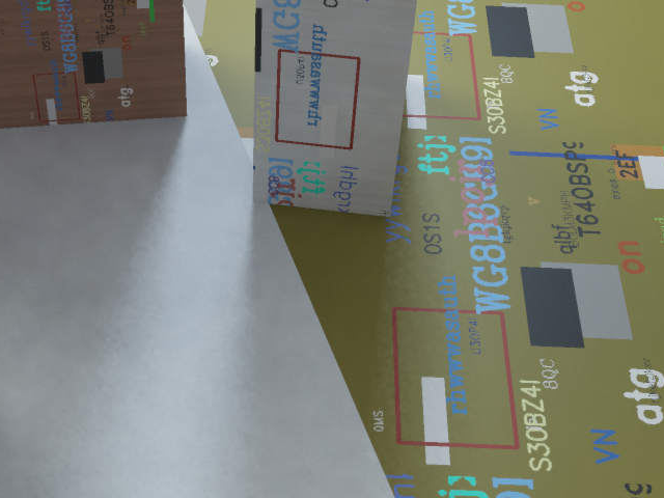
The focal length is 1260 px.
Of the spot at (570,476) and the spot at (144,36), the more distant from the viewpoint is the spot at (144,36).
In camera coordinates, the spot at (283,89) has a depth of 49.1 cm.
Measured in 3D, the distance from the spot at (246,256) to the spot at (570,476) is 15.7 cm.
The z-distance from the camera to the spot at (246,256) is 51.5 cm.
